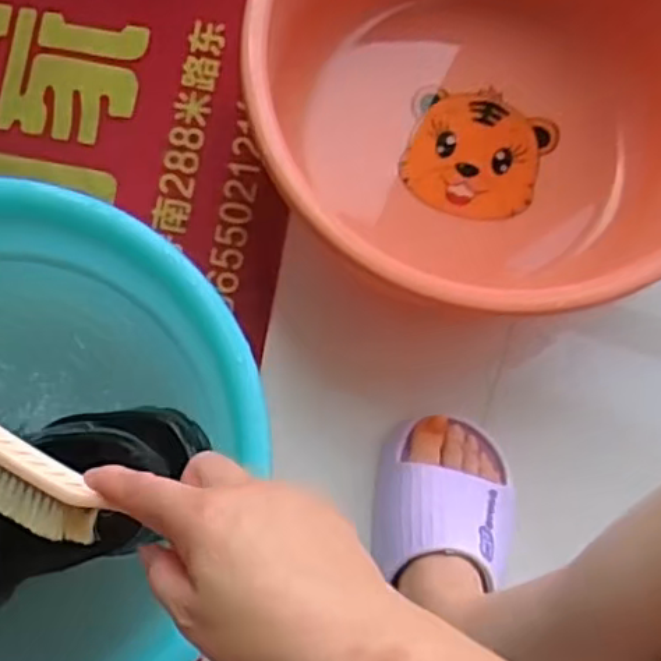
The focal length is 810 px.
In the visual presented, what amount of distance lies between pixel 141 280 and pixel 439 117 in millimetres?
323

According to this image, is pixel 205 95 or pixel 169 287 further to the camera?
pixel 205 95

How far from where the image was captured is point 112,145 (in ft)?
2.371

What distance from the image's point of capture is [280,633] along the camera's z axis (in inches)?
10.98

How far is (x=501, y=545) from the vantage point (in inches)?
24.65

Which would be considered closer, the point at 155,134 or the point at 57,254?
the point at 57,254

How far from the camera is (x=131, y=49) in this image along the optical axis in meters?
0.744

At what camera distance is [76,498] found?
0.365m

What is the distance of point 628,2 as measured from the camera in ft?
2.395

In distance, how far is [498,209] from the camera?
2.468 ft

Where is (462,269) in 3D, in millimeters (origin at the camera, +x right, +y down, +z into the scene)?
(109, -47, 762)

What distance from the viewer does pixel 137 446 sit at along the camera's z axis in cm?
45.9

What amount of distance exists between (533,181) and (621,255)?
96mm

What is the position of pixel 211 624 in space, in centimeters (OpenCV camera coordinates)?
(-4.4, 11.1, 29.2)

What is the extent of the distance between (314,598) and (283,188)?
0.376 m

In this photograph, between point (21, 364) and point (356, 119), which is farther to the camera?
point (356, 119)

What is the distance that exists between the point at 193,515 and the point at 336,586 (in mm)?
66

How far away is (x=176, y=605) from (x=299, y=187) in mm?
360

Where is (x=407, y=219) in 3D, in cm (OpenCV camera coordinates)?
(6.0, -8.8, 74.1)

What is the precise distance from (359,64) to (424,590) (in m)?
0.434

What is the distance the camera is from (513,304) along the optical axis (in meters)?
0.586
